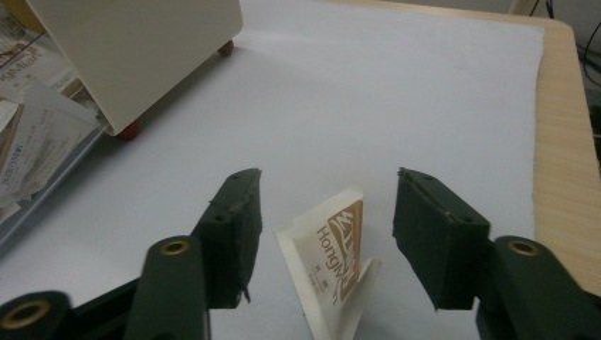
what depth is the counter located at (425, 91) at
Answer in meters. Roughly 0.232 meters.
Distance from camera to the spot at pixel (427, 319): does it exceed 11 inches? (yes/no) No.
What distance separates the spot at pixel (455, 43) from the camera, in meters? Roughly 0.278 meters.
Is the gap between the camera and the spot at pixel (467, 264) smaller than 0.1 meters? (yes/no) Yes.
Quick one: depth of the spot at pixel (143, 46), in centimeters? Roughly 19.0 centimeters.
